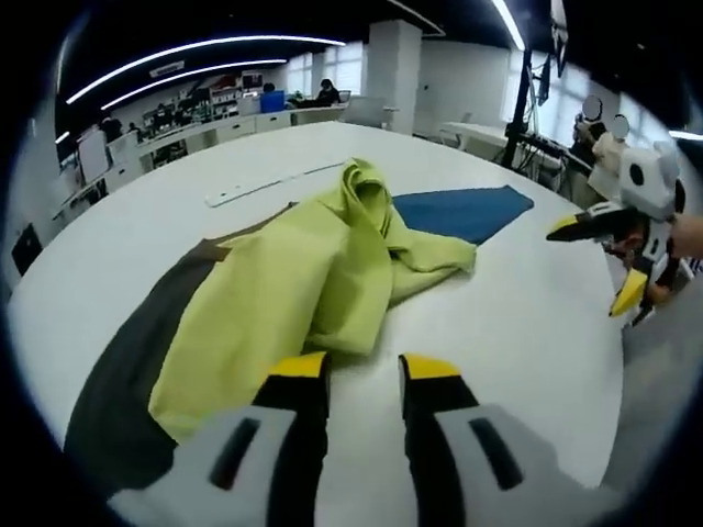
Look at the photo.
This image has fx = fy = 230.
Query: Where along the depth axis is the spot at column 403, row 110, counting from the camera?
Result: 352.8 cm.
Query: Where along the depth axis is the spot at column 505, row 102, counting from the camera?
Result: 293.8 cm.
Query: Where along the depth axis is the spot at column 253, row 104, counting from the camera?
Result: 197.8 cm.
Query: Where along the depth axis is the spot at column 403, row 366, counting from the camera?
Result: 10.2 cm.
